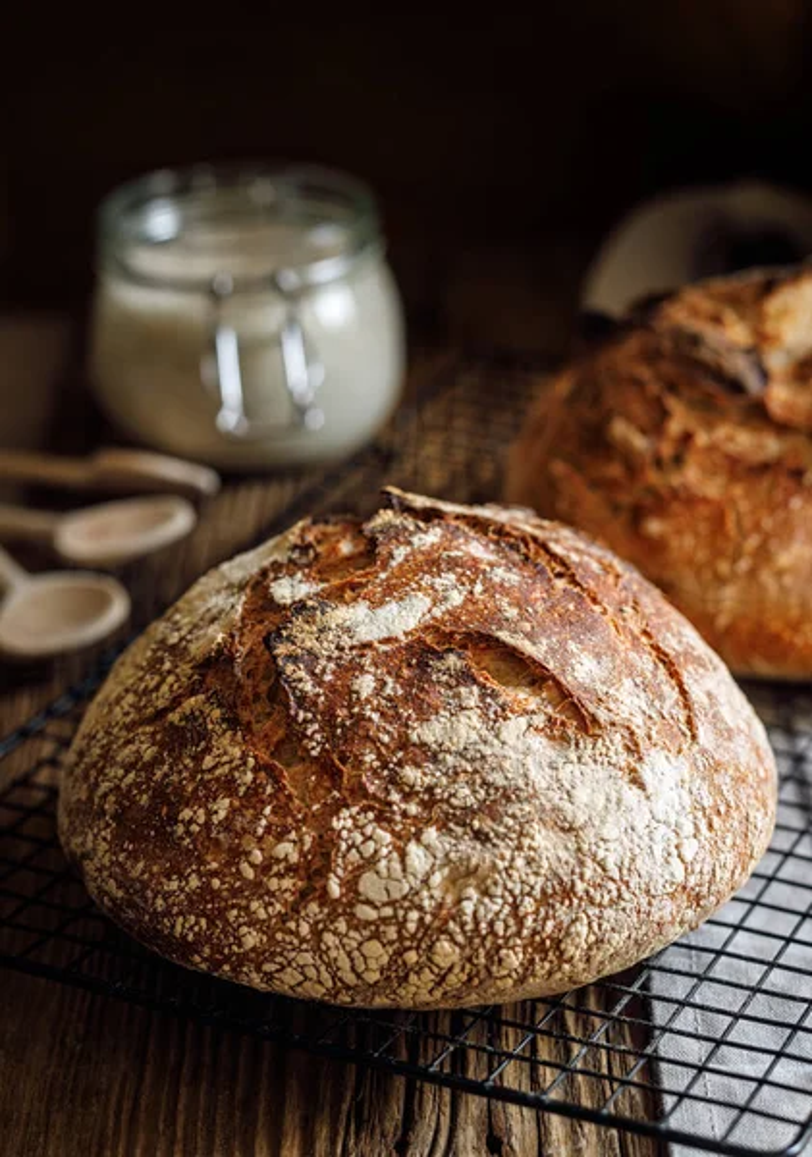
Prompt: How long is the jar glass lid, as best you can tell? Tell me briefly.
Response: 11 cm or so.

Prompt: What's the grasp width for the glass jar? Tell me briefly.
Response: Best guess: 12 cm.

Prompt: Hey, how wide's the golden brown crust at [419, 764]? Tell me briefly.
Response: Roughly 19 cm.

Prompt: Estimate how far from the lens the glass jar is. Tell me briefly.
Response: I'd estimate 79 cm.

